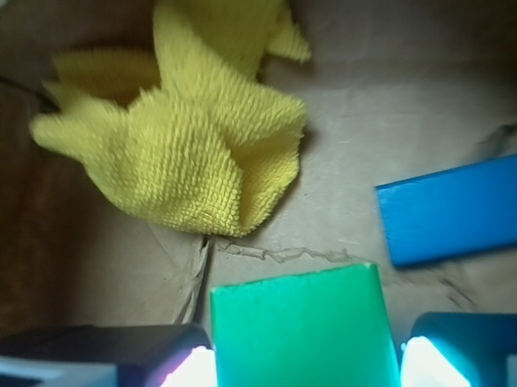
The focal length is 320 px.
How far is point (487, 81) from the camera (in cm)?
11.7
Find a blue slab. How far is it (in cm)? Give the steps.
Pixel: (509, 200)
Edges: (466, 165), (485, 249)
Size in the image = √((485 − 466)² + (249 − 165)²) = 86 px
True size ≈ 3.0 cm
Distance = focal length × true size / size in the image = 320 × 3.0 / 86 = 11.2 cm
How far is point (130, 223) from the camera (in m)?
0.154
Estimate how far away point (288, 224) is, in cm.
13.9
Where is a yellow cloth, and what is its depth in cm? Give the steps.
Pixel: (185, 142)
Edges: (59, 102), (305, 118)
Size in the image = √((305 − 59)² + (118 − 102)²) = 247 px
True size ≈ 8.9 cm
Distance = focal length × true size / size in the image = 320 × 8.9 / 247 = 11.5 cm
